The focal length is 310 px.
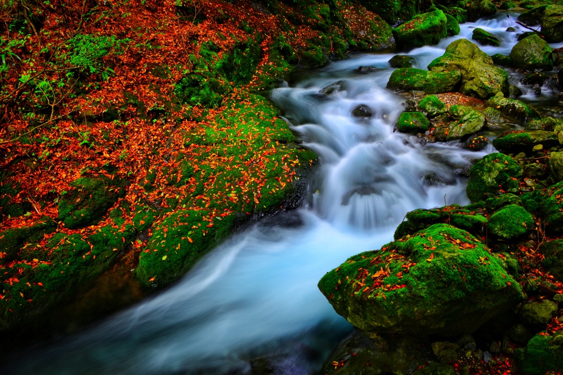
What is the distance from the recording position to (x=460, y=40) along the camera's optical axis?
11039 mm

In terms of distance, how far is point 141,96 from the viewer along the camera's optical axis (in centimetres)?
734

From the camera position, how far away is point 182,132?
281 inches

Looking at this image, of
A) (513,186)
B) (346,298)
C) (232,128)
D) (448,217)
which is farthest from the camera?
(232,128)

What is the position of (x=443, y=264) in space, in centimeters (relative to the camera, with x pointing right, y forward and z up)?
(173, 327, -82)

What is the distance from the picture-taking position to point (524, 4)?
2083cm

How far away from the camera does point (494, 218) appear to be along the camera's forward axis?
4.40m

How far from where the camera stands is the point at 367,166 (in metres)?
7.90

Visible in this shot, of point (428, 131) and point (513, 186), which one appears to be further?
point (428, 131)

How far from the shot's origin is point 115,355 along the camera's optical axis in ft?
14.7

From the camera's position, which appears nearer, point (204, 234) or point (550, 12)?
point (204, 234)

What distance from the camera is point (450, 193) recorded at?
22.4ft

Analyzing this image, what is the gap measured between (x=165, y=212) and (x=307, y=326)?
339cm

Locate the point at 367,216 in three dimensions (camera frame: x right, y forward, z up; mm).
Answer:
(1891, 6723, -640)

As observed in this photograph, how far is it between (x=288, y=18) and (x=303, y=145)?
26.1 feet

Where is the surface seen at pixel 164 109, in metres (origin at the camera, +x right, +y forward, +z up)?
(-2.83, 7.38, 1.88)

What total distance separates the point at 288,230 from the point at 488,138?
5.63 metres

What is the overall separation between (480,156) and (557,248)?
4204 millimetres

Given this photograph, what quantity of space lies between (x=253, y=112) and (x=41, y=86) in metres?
4.74

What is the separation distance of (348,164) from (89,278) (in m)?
6.03

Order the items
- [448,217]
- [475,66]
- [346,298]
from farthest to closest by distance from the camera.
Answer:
[475,66] > [448,217] > [346,298]

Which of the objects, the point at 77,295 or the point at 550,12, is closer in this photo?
the point at 77,295

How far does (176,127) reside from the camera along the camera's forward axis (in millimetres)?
7234
